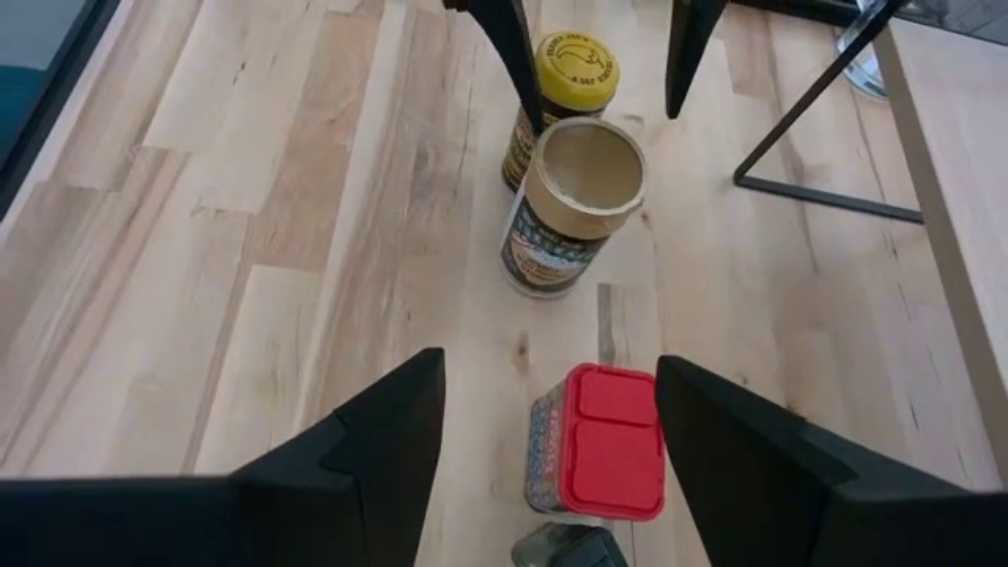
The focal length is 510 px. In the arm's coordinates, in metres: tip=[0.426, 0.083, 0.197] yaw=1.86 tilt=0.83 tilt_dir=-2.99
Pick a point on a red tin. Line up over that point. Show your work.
Red tin: pixel (599, 441)
Spot straight below the gripper: (471, 475)
Gap right in the image ≈ 0.049 m
Gap up in the image ≈ 0.007 m
Image right, in the arm's axes = (cos(yaw), sin(yaw)) = (cos(1.86), sin(1.86)) = (-0.285, 0.958)
Image up, in the arm's axes = (-sin(yaw), cos(yaw)) = (-0.958, -0.285)
Move = gap right × image right + gap up × image up = 0.049 × (-0.285, 0.958) + 0.007 × (-0.958, -0.285) = (-0.021, 0.045) m
Target = tip + move = (0.426, 0.083) + (-0.021, 0.045) = (0.405, 0.128) m
Distance to move = √((-0.021)² + 0.045²) = 0.050 m
Lined up to begin with (within 0.02 m)? 0.050 ≥ 0.02, so no
